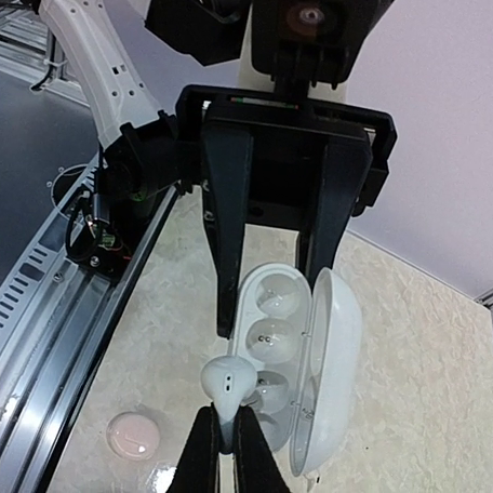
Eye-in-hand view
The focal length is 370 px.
In the gripper's forward direction, the gap from the tips to the lid at (331, 347) measures 1.0 cm.
Right now, the charging case at (300, 335) is 3.6 cm from the gripper tips.
To reach the lid at (331, 347), the hand has to go right.
Aligning the claw with the plain white earbud at (227, 376) in the gripper's own frame takes 0.0 cm to the right and 1.6 cm up.
